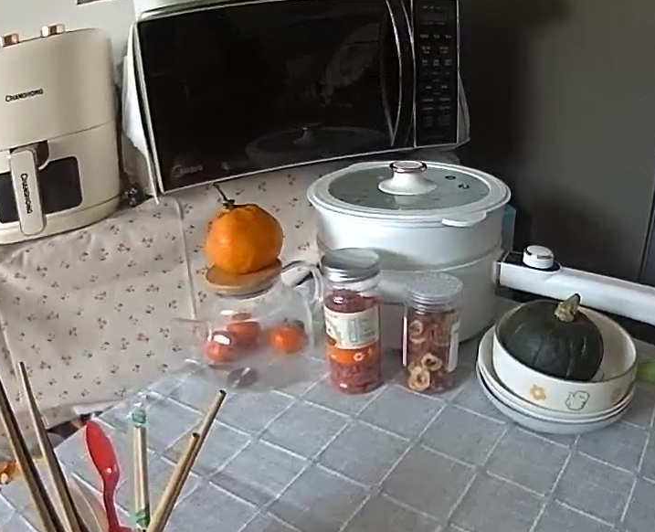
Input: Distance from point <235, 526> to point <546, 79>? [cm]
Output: 81.3 centimeters
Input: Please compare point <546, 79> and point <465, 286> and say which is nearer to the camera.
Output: point <465, 286>
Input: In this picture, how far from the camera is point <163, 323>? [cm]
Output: 81.6 centimeters
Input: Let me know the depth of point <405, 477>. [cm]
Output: 47.0 centimeters
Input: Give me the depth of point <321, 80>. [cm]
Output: 75.3 centimeters
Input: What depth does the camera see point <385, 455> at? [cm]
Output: 49.9 centimeters
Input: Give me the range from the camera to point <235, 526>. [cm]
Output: 43.3 centimeters
